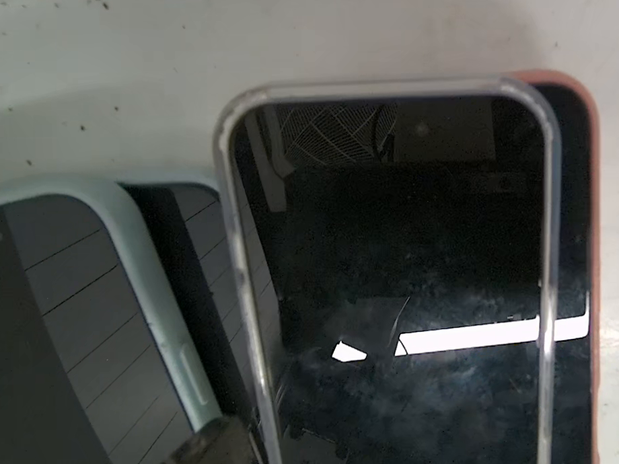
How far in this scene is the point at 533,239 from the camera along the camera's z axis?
0.096m

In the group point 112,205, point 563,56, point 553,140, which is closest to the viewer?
point 553,140

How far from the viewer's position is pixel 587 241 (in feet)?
0.329

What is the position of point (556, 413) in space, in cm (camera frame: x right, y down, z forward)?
(6.6, 4.7, 11.6)

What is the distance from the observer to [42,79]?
141 mm

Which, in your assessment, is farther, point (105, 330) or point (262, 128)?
point (105, 330)

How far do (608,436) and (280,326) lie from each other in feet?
0.405

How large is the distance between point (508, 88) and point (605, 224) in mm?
67

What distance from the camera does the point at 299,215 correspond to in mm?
107

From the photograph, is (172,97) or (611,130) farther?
(172,97)

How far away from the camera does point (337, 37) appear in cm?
11.9

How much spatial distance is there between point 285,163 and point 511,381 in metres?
0.075

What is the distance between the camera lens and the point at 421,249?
0.340 ft

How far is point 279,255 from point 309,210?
13 millimetres

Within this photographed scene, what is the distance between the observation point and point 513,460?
11.9cm

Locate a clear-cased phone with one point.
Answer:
[406, 294]

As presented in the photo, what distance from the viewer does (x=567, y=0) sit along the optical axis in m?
0.102

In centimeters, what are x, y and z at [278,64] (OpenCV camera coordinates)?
(-0.8, -4.3, 12.5)
